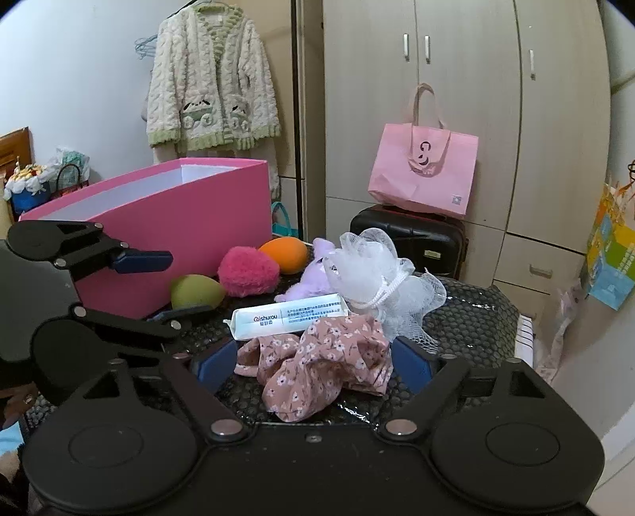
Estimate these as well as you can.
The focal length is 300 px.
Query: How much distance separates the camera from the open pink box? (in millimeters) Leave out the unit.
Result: 263
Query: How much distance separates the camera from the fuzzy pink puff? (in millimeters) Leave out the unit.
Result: 269
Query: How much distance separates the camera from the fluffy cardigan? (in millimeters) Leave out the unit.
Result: 881
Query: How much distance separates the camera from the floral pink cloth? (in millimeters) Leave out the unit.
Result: 148
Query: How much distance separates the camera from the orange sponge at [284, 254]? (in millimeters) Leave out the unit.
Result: 299
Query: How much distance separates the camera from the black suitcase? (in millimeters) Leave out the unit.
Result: 806
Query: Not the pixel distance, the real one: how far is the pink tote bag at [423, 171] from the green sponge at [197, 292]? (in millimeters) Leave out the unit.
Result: 774
